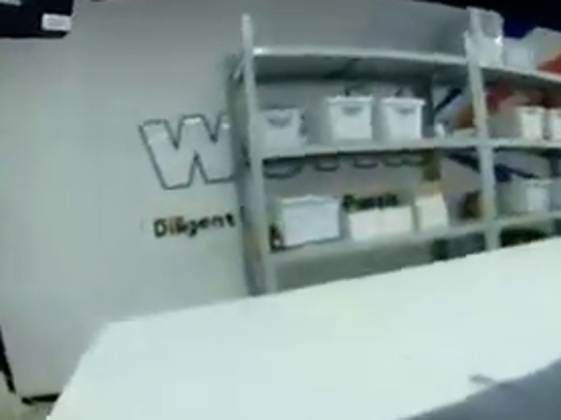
- please estimate depth for the surface at (59, 103)
[a] 5.35 metres [b] 1.60 metres [c] 2.39 metres [d] 3.58 metres
- c
- Measure the straight-line distance from the surface at (162, 243) to the surface at (101, 154).
[a] 0.69 metres [b] 0.43 metres
- a
- Along the viewing direction, how far away is the surface at (152, 297)?
[a] 1.55 metres [b] 0.92 metres [c] 2.60 metres
- c
- Estimate the distance from the camera to the surface at (101, 154).
[a] 5.17 metres [b] 2.55 metres
- b
